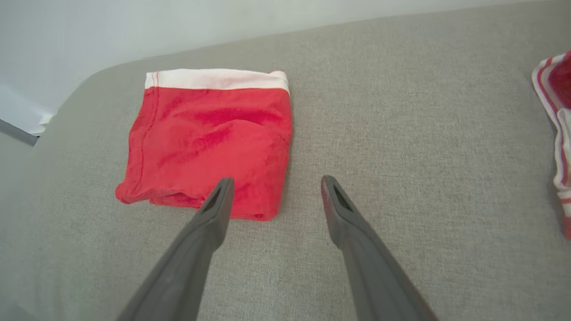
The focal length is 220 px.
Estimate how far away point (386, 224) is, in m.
0.175
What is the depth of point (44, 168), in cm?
36.4
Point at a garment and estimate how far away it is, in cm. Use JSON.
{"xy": [210, 142], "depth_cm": 21.0}
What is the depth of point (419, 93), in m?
0.218
